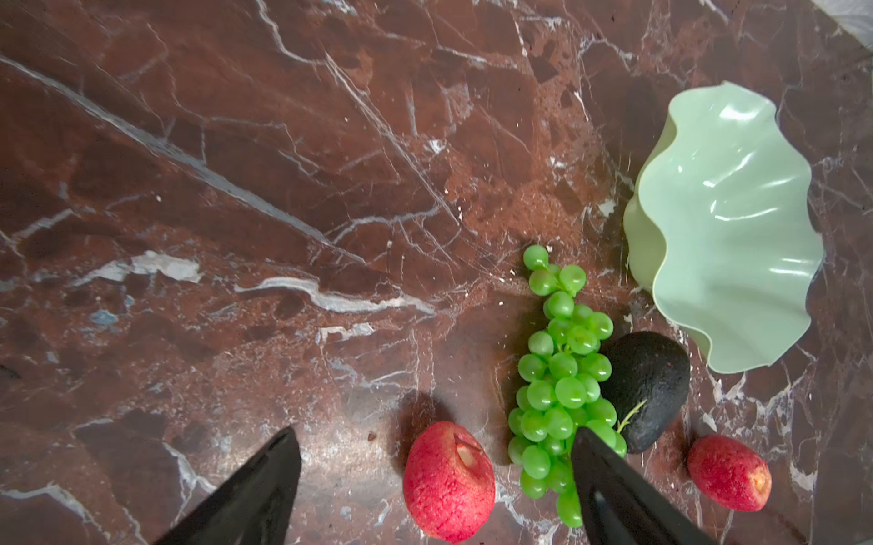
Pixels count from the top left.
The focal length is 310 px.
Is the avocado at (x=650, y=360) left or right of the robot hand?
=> Should be right.
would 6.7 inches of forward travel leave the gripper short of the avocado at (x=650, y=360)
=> No
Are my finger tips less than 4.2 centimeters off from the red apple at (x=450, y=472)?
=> No
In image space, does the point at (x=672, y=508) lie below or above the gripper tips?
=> In the picture, the point at (x=672, y=508) is below the gripper tips.
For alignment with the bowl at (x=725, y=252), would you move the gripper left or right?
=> The bowl at (x=725, y=252)? right.
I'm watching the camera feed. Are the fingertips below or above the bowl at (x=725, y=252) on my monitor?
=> The fingertips appear below the bowl at (x=725, y=252) in the image.
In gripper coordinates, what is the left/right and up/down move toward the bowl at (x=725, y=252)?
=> In the gripper frame, pointing the fingers straight at the bowl at (x=725, y=252) calls for a shift of 12.2 inches to the right and 1.5 inches down.
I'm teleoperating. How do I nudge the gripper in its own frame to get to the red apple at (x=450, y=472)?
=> It's 0.4 inches to the right, 3.3 inches down and 1.8 inches forward.
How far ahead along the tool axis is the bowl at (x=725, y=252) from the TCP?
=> 9.0 inches ahead.
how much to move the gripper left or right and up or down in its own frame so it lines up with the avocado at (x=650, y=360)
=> Aligning the claw with the avocado at (x=650, y=360) in the gripper's own frame takes 6.5 inches to the right and 2.9 inches down.
